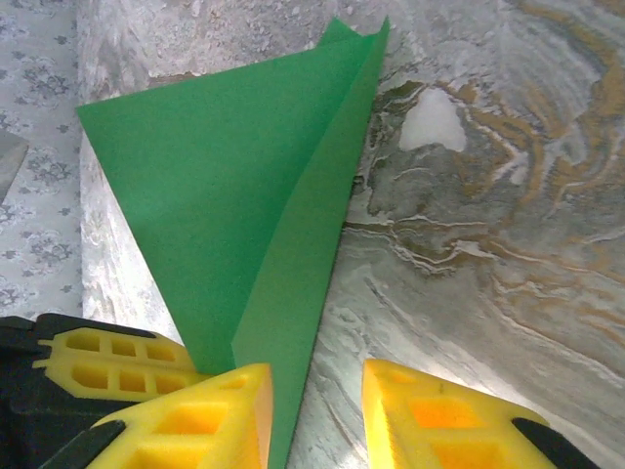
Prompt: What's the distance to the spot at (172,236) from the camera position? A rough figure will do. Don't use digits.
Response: Twelve centimetres.

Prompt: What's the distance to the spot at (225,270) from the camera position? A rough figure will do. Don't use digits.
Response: Twelve centimetres.

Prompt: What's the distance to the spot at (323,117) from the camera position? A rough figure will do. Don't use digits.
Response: Twelve centimetres.

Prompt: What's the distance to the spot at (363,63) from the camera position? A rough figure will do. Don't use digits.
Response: Twelve centimetres.

